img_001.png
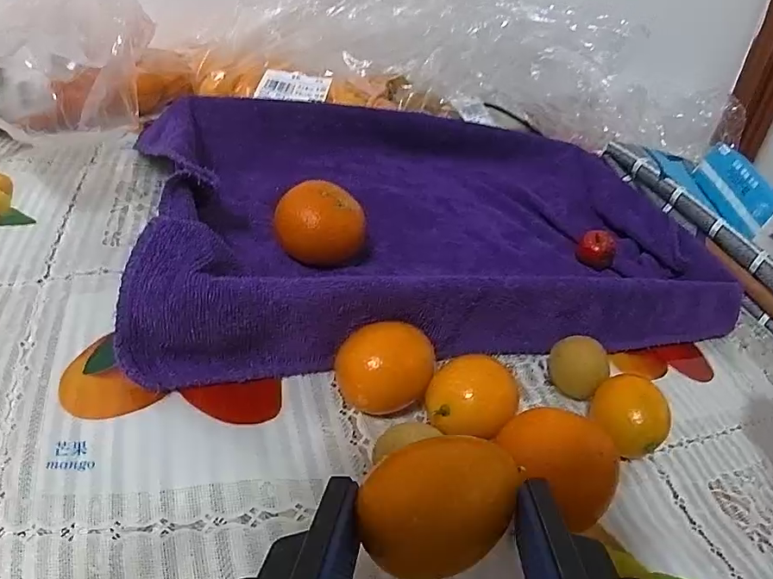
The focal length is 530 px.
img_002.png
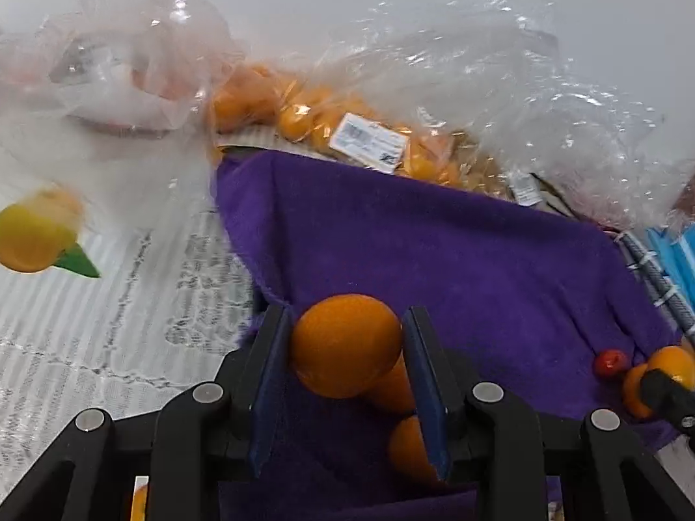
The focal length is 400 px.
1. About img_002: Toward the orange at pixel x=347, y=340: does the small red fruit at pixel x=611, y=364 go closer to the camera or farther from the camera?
closer
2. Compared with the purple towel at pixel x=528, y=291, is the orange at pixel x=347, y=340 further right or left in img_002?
left
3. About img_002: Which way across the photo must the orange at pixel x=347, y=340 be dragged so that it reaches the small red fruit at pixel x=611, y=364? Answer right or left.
right
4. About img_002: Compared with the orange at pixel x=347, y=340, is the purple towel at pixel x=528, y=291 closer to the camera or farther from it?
farther
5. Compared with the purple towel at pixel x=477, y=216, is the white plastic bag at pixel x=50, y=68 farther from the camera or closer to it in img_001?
closer
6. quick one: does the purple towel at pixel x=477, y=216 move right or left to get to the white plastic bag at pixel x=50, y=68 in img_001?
left
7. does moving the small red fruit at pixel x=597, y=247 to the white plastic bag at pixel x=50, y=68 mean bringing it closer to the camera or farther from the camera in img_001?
closer
